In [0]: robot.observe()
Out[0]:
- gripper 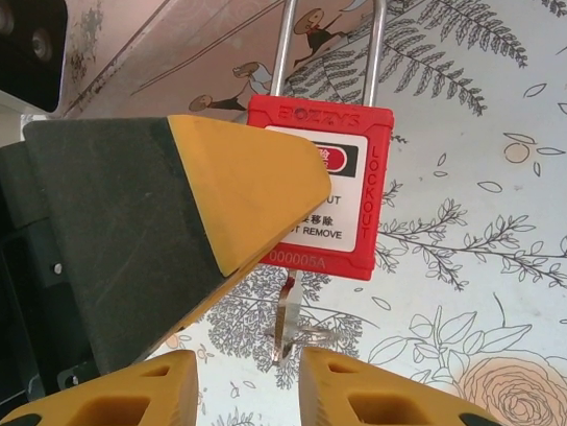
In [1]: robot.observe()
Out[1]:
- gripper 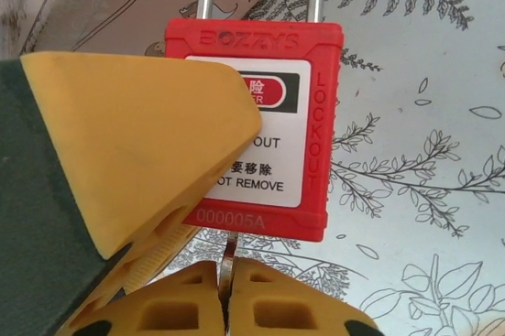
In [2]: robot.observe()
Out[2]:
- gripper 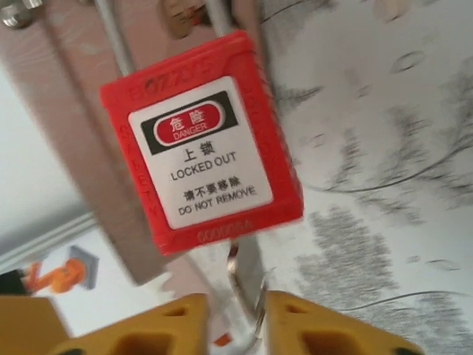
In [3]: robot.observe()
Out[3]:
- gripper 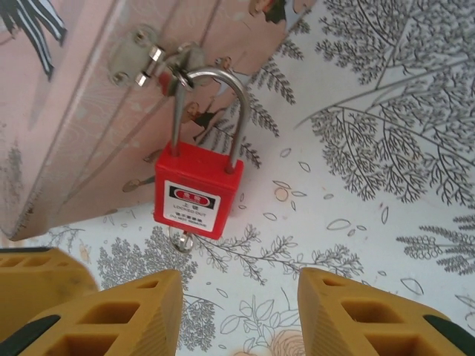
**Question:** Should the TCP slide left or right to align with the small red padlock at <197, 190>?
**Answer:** left

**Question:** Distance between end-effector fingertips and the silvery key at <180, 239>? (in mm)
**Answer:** 112 mm

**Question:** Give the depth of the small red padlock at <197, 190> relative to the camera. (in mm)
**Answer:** 135 mm

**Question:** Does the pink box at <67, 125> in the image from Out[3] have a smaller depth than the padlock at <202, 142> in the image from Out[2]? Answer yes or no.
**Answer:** no

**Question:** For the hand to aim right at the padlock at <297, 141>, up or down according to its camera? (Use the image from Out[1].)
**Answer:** up

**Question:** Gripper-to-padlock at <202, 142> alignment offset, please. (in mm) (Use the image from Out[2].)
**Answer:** left 8 mm and up 46 mm

